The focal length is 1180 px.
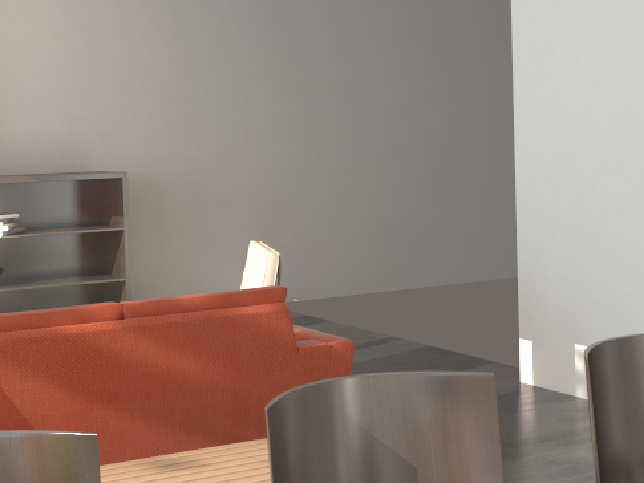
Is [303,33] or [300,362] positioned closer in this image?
[300,362]

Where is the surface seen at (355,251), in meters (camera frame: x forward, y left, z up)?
(10.14, -0.28, -0.08)

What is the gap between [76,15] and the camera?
873 cm

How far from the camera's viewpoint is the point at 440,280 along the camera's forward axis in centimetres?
1063

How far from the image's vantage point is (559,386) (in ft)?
20.8

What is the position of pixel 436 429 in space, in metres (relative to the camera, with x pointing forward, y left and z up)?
(2.21, -0.21, -0.35)

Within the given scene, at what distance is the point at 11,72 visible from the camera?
8.51m

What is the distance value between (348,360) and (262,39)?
5.55 m

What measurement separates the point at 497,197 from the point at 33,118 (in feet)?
14.5

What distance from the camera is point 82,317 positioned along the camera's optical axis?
3.93 m

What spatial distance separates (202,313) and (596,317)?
8.77 feet

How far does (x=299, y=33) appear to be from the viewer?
31.9 feet

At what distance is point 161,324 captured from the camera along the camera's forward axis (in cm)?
399

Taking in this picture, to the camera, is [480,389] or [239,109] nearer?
[480,389]

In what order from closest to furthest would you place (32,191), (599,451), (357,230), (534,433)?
(599,451) → (534,433) → (32,191) → (357,230)

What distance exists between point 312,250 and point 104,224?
2.02 meters

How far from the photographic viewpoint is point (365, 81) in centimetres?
1009

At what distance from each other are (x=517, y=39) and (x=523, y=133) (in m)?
0.51

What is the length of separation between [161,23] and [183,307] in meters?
5.38

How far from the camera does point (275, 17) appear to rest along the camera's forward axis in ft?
31.5

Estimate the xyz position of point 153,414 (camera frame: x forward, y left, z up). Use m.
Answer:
(4.07, 0.58, -0.60)

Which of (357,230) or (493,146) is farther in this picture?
(493,146)

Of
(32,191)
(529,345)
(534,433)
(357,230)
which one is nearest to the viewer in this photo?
(534,433)
